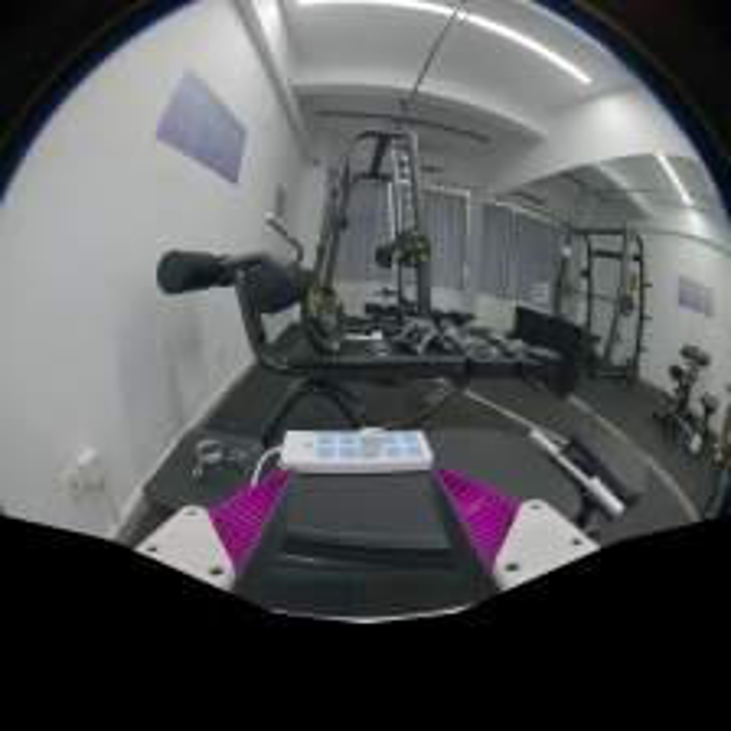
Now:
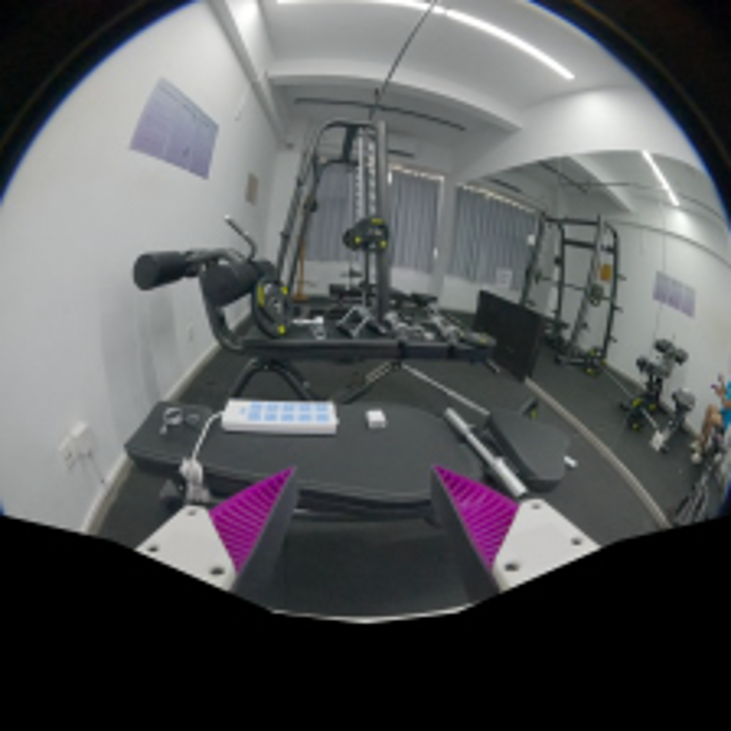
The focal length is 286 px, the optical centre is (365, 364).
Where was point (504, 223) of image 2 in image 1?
[531, 237]
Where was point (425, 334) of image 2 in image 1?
[491, 350]
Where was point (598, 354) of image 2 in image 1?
[631, 364]
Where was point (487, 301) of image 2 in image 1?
[525, 318]
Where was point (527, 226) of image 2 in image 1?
[553, 240]
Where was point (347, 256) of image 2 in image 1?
[378, 275]
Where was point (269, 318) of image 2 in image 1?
[321, 331]
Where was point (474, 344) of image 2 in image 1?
[541, 359]
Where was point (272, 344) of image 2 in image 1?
[325, 362]
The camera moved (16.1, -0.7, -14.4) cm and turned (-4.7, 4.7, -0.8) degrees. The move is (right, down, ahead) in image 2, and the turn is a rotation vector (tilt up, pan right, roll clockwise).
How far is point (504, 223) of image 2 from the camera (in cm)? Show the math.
In image 1: (531, 237)
Lens distortion: too large to triangulate
Estimated depth ≈ 463.6 cm
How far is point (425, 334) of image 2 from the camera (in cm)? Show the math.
In image 1: (491, 350)
Lens distortion: too large to triangulate
Estimated depth ≈ 132.9 cm
